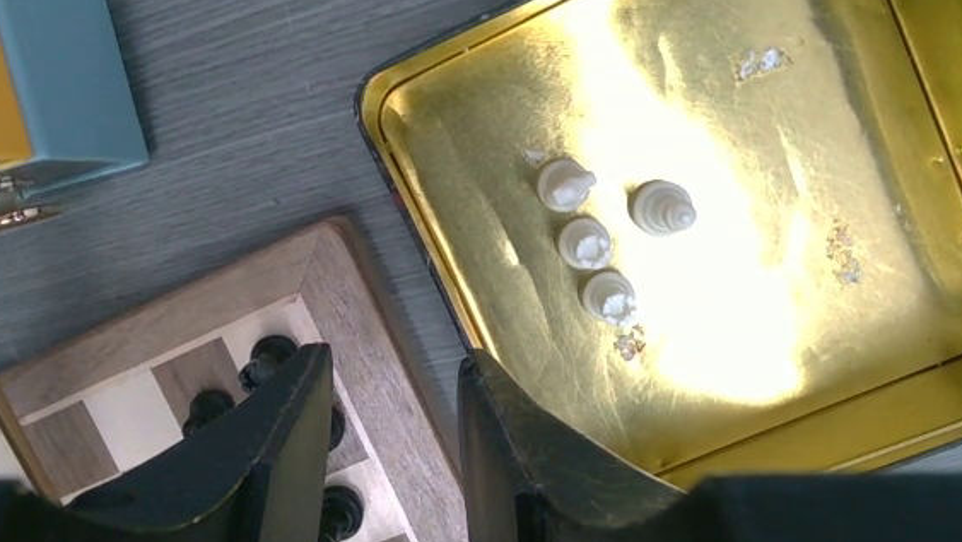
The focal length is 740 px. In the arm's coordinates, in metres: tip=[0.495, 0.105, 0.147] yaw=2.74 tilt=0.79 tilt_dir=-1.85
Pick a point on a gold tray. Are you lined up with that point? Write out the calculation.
Gold tray: pixel (879, 315)
Spot straight below the gripper: (438, 290)
Error right in the image ≈ 0.154 m
Error up in the image ≈ -0.006 m
Image right, in the arm's axes = (cos(yaw), sin(yaw)) = (cos(2.74), sin(2.74)) = (-0.920, 0.391)
Image up, in the arm's axes = (-sin(yaw), cos(yaw)) = (-0.391, -0.920)
Move = error right × image right + error up × image up = 0.154 × (-0.920, 0.391) + (-0.006) × (-0.391, -0.920) = (-0.139, 0.066) m
Goal = tip + move = (0.495, 0.105) + (-0.139, 0.066) = (0.356, 0.171) m
Distance to move = √((-0.139)² + 0.066²) = 0.154 m
Lined up (within 0.02 m)? 0.154 ≥ 0.02, so no
